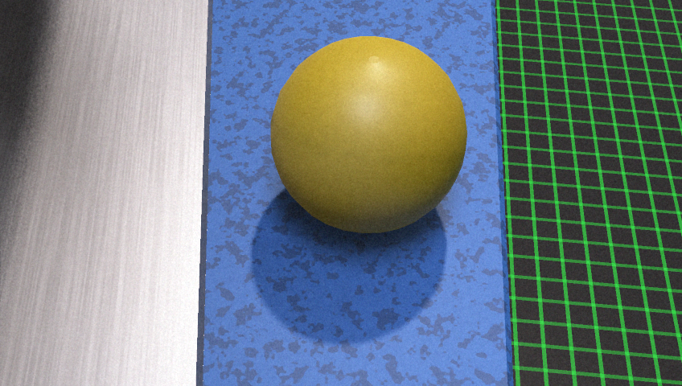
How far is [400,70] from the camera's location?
23.0cm

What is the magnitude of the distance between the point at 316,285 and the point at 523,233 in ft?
3.650

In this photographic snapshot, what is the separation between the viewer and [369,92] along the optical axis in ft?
0.740

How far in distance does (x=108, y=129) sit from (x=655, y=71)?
1.484 meters

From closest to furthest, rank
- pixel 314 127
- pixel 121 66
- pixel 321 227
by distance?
pixel 314 127, pixel 321 227, pixel 121 66

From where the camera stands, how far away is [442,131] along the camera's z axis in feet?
0.759

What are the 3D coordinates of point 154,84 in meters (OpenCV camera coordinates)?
(-0.060, -0.035, 0.281)

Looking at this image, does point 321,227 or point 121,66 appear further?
point 121,66

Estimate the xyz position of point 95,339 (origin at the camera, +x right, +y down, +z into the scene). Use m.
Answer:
(-0.062, 0.037, 0.218)

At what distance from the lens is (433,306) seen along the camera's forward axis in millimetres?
248

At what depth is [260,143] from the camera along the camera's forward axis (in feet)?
0.946

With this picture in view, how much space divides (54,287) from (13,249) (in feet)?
0.060

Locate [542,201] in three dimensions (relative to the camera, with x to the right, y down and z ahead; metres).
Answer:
(0.318, 0.013, 1.370)

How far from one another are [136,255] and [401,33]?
0.474 ft

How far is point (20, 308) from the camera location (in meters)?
0.223

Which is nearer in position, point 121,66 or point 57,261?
point 57,261

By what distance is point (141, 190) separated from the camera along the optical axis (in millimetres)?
251

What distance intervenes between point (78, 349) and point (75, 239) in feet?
0.116

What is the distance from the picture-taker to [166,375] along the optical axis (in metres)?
0.212

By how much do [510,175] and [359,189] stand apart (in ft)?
3.957

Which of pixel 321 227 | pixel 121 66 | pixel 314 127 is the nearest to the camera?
pixel 314 127

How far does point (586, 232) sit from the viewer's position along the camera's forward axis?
1.331 m
